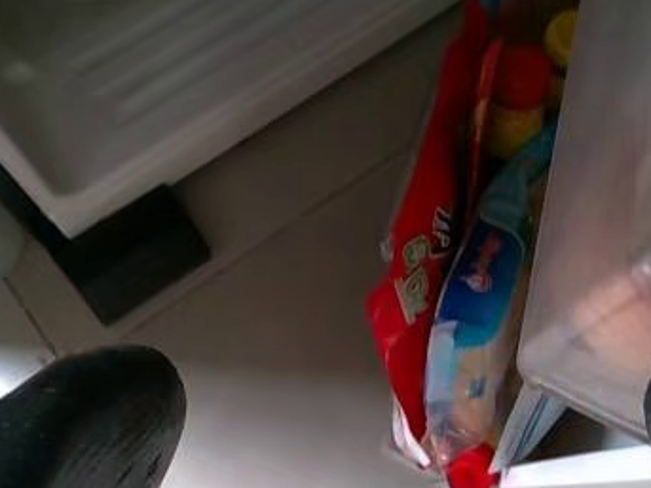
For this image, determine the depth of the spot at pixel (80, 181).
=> It's 61.9 cm away.
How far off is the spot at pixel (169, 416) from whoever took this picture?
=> Estimated at 10.0 cm.
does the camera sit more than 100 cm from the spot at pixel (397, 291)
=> No
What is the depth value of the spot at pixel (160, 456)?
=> Looks like 9.9 cm.
